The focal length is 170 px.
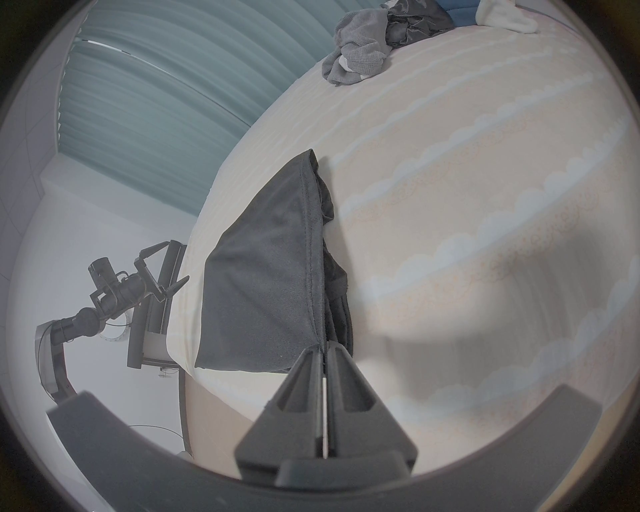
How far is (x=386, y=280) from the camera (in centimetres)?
10.7

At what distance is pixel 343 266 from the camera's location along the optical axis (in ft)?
0.435

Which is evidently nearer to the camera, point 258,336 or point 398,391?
point 398,391

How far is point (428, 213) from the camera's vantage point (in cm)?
10.1

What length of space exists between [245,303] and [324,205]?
13.6 centimetres

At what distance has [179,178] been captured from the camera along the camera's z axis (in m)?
1.568

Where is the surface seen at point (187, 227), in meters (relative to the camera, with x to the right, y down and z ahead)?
(-1.862, -0.408, 2.045)

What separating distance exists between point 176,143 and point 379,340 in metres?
2.172

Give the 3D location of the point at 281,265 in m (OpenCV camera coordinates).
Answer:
(-0.035, 0.008, 0.158)

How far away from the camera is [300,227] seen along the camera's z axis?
15.6cm

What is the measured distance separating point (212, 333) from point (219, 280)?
8.2cm

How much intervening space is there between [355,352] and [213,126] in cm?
191.3

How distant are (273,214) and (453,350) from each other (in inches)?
7.86

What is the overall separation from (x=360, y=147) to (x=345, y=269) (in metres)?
0.134

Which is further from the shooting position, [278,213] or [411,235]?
[278,213]

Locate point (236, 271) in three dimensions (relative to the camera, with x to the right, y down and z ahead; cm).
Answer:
(-10.9, 1.9, 21.2)

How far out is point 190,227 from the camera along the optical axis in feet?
6.811

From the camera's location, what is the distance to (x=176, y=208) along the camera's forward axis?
6.431 feet

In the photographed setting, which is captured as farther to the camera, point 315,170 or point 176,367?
point 176,367

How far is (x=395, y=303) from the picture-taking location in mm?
98

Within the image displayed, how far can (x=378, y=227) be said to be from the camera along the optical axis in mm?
123

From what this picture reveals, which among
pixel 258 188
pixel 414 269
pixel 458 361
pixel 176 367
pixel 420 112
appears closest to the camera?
pixel 458 361

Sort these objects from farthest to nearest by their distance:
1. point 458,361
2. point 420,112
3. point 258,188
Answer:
1. point 258,188
2. point 420,112
3. point 458,361
